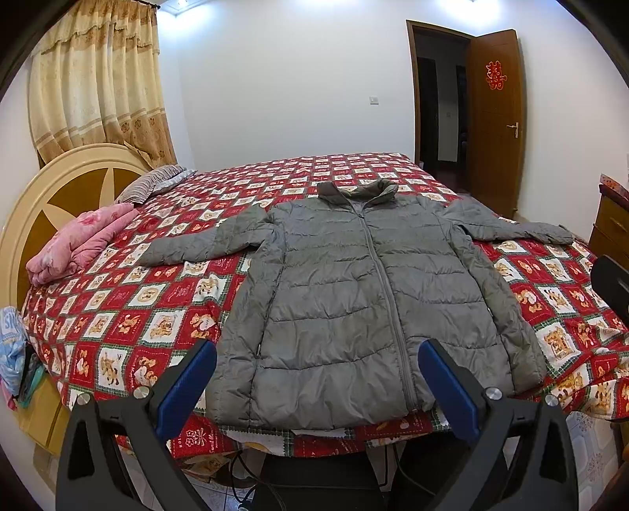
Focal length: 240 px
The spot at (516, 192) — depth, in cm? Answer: 164.9
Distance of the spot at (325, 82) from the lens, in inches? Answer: 74.0
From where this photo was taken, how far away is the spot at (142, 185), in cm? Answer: 121.9
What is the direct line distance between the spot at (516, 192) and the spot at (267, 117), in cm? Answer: 262.6
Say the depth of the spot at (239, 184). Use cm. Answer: 107.5
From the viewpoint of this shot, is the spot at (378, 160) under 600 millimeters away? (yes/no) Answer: No.
